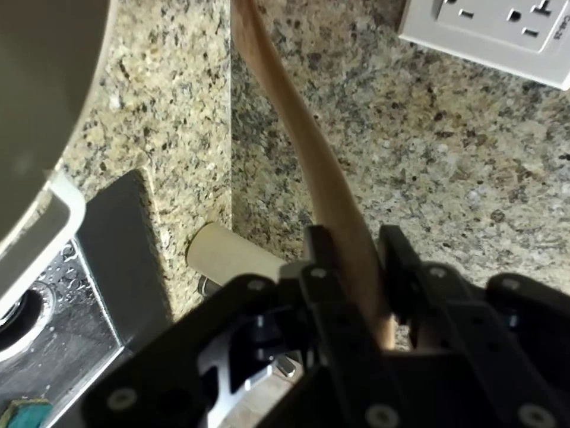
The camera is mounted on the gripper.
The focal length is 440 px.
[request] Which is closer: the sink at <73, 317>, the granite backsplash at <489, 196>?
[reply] The granite backsplash.
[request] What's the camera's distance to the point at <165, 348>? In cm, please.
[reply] 9.5cm.
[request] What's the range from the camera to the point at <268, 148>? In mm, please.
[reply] 454mm.
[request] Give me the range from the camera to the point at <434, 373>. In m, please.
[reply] 0.091m.
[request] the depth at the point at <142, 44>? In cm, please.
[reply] 30.5cm.
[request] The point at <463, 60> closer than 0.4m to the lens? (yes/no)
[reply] Yes.
